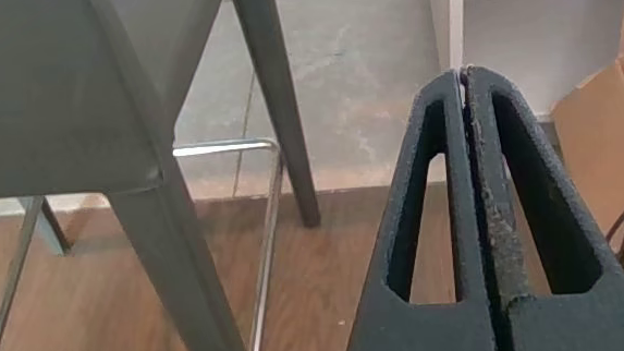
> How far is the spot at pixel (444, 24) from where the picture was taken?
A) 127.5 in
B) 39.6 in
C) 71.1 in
B
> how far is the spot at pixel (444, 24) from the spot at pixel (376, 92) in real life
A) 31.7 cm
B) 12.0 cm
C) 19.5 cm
A
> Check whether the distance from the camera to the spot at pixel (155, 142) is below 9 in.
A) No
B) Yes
A
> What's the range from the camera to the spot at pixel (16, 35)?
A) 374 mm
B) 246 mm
A
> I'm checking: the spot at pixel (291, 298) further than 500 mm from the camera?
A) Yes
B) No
A
